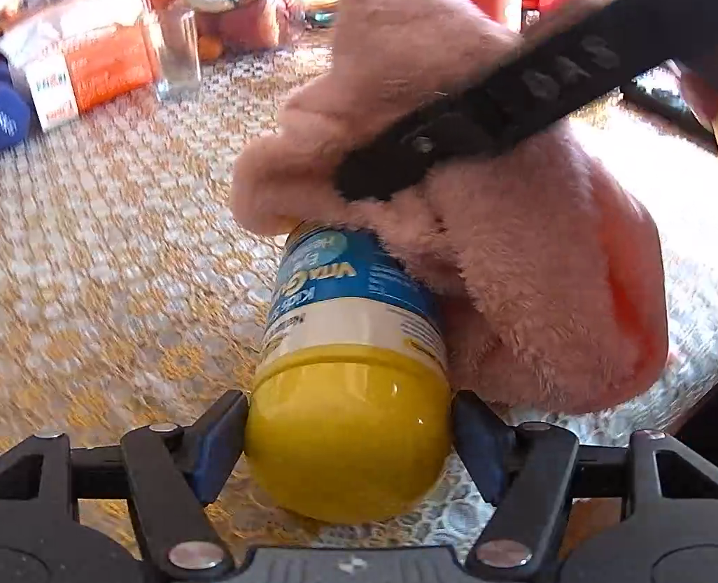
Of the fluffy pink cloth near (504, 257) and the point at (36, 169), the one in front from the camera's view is the fluffy pink cloth near (504, 257).
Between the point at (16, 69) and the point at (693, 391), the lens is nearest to the point at (693, 391).
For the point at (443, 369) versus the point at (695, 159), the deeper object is the point at (695, 159).
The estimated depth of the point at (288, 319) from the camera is 146 mm.
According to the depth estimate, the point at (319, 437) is 121 mm from the camera.
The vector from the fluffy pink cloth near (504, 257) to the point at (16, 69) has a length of 490 mm.
